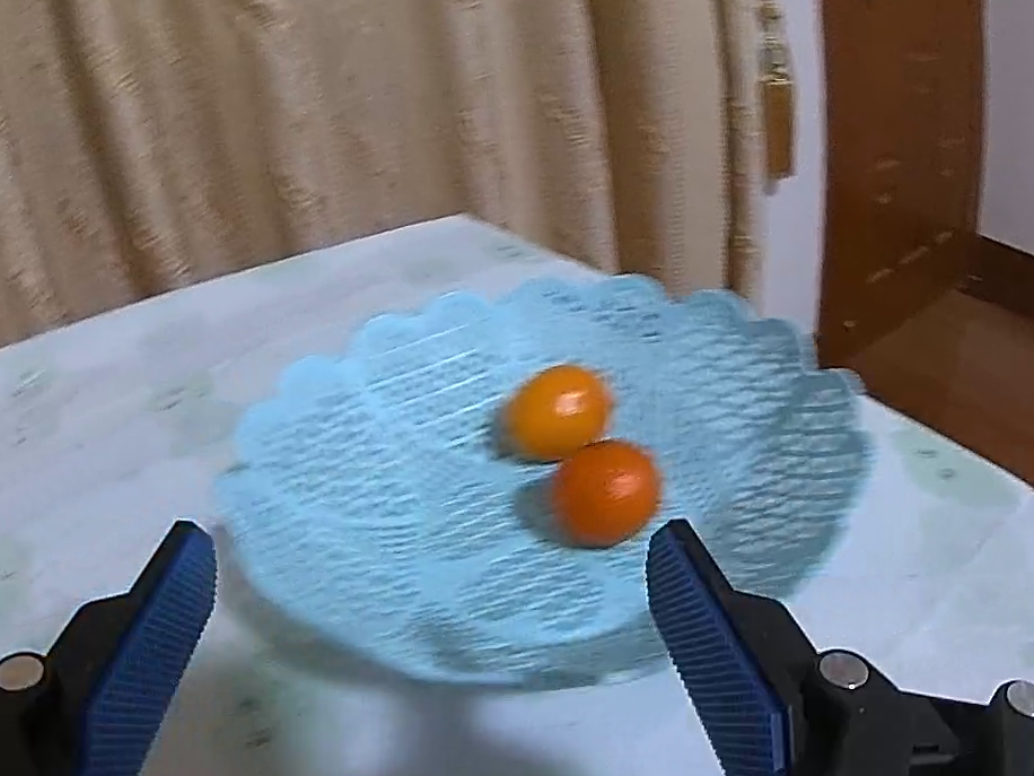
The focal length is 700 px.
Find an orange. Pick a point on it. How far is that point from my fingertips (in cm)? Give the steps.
Where the fingertips would meet: at (430, 543), depth: about 12.9 cm
Orange: at (604, 490), depth: about 21.8 cm
Forward = object depth - fingertip depth = 21.8 - 12.9 = 8.9 cm
Right of the fingertips: about 5.7 cm
Down from the fingertips: about 0.9 cm
Straight-line distance = sqrt(forward^2 + right^2 + down^2) = sqrt(8.9^2 + 5.7^2 + 0.9^2) = 10.6 cm
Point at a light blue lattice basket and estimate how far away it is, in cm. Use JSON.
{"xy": [378, 516], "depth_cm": 26.1}
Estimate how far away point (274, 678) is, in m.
0.208
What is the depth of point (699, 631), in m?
0.088
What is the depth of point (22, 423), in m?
0.395
